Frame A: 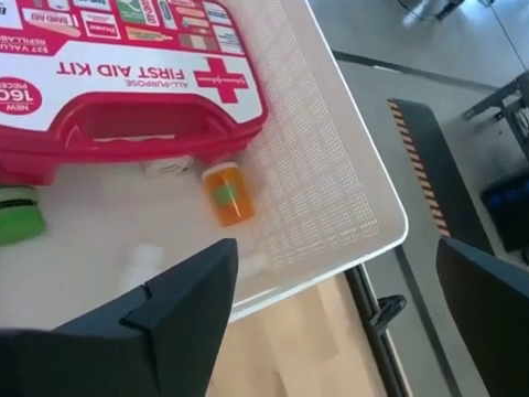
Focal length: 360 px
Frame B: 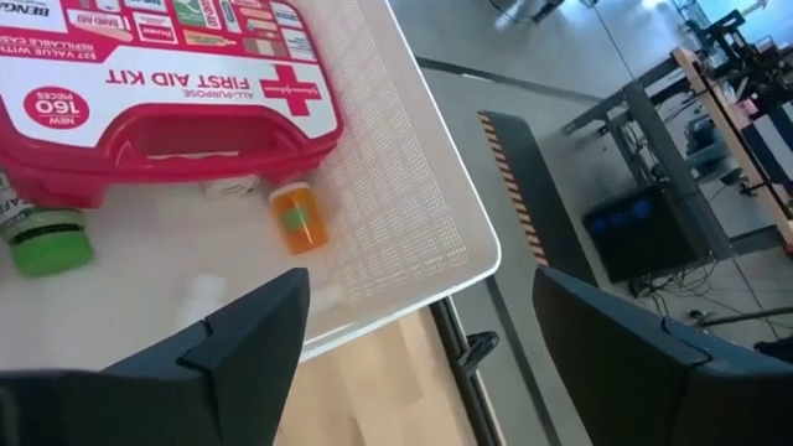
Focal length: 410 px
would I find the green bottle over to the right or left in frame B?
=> Left
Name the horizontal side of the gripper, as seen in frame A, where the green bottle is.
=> Left
